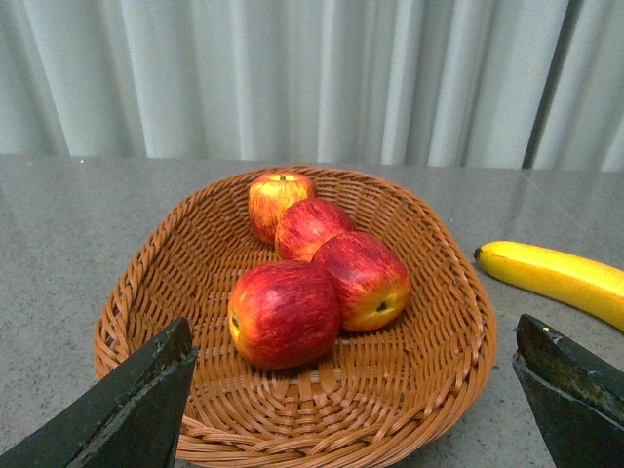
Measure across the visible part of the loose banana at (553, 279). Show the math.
Real size ≈ 4.2 cm
Edge pixels: (547, 296), (565, 252)
Size in pixels = √((565 − 547)² + (296 − 252)²) = 48 px
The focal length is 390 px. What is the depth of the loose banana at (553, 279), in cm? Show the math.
Depth = focal length × real size / size in pixels = 390 × 4.2 / 48 = 34.1 cm
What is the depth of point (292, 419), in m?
0.227
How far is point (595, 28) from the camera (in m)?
0.546
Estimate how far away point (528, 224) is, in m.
0.469
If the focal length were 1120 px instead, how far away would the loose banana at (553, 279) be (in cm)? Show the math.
Depth = focal length × real size / size in pixels = 1120 × 4.2 / 48 = 98.0 cm
